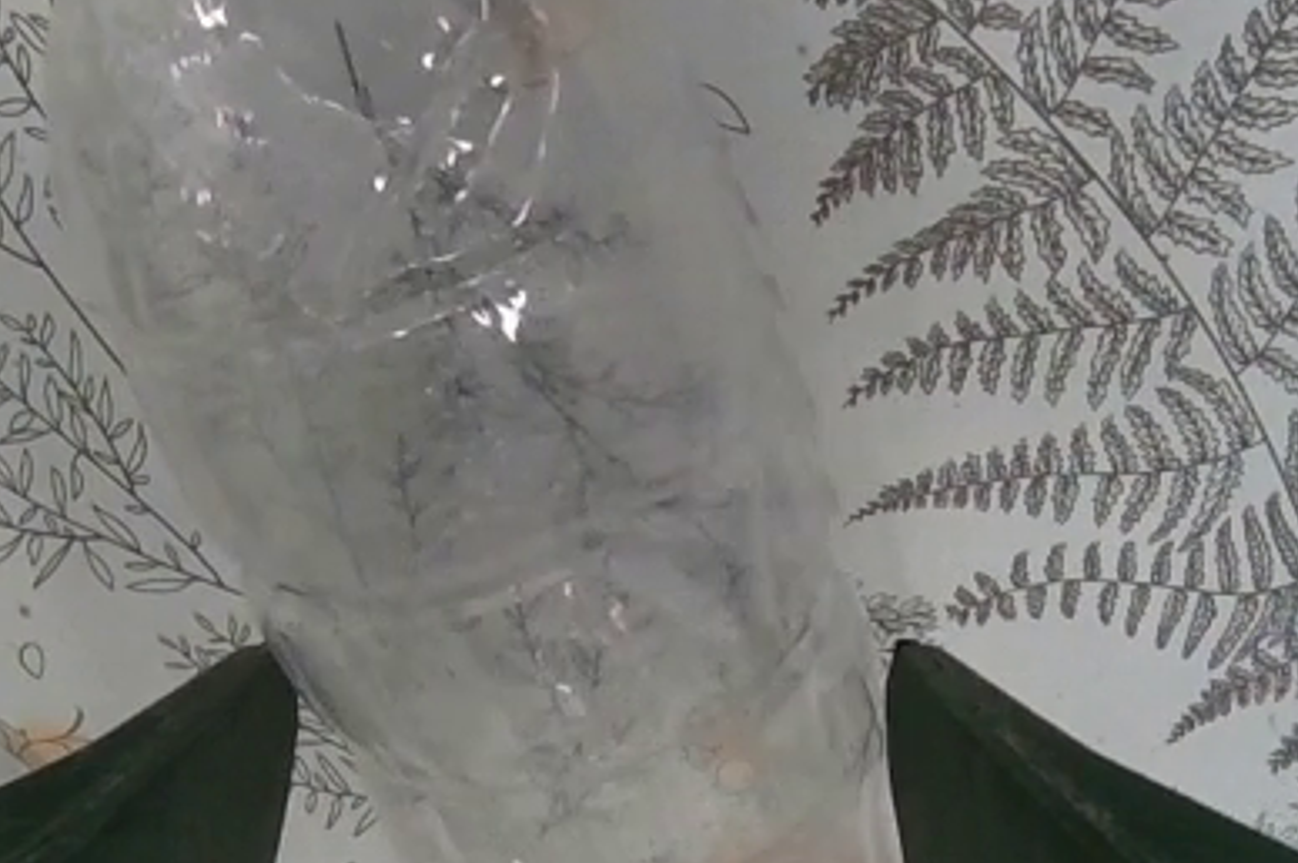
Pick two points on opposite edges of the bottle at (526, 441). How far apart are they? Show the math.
True size ≈ 7.7 cm
Edge pixels: (247, 564), (779, 330)
Size in pixels = √((779 - 247)² + (564 - 330)²) = 581 px
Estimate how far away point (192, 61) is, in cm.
14.3
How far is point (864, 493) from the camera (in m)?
0.181
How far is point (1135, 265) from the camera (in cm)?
16.7
